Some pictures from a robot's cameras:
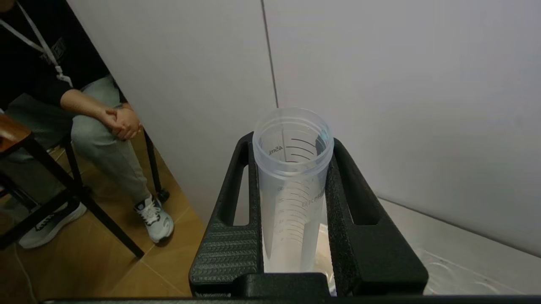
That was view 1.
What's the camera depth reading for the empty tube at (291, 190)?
About 0.112 meters.
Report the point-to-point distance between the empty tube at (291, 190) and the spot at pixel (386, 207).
About 0.342 meters.
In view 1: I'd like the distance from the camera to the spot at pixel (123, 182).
About 1.239 meters.
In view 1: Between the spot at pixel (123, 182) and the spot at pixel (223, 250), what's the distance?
About 1.341 meters.
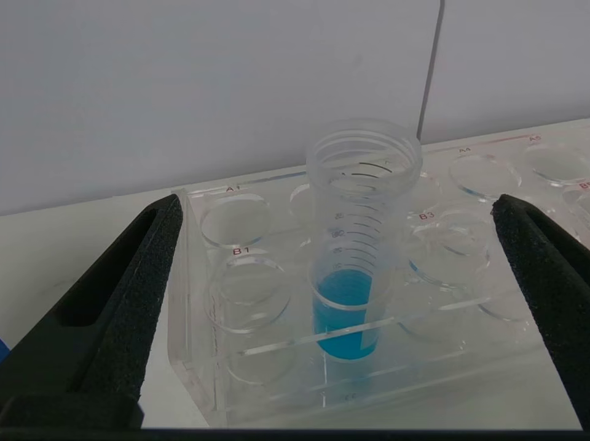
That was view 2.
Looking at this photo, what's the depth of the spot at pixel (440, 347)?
About 0.202 meters.
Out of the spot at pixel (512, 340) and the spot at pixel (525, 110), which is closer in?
The spot at pixel (512, 340).
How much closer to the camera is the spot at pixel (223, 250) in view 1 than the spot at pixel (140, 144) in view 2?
0.190 meters.
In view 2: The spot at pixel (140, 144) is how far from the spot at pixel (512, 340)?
About 0.250 meters.
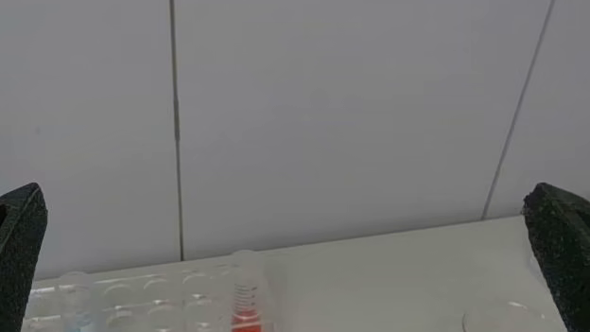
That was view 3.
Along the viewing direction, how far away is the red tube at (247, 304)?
About 0.554 meters.
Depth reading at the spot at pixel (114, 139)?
About 0.587 meters.
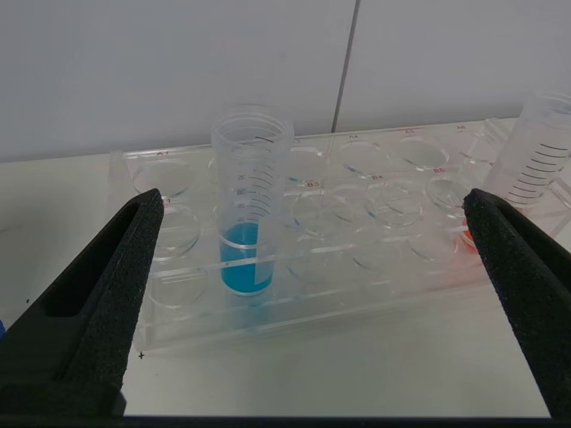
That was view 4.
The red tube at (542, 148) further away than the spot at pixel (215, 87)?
Nope.
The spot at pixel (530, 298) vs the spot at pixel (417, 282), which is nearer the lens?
The spot at pixel (530, 298).
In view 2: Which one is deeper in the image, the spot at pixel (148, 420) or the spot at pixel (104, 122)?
The spot at pixel (104, 122).
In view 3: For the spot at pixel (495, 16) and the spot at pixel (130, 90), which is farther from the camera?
The spot at pixel (495, 16).
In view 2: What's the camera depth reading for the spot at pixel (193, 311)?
About 0.181 meters.
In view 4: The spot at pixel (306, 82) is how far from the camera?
About 0.309 meters.
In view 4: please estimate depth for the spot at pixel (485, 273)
About 0.266 meters.
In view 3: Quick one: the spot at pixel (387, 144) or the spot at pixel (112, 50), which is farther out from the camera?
The spot at pixel (387, 144).
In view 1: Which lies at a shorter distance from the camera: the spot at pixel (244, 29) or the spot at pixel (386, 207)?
The spot at pixel (244, 29).
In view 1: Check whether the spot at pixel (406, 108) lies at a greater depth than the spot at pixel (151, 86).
Nope.
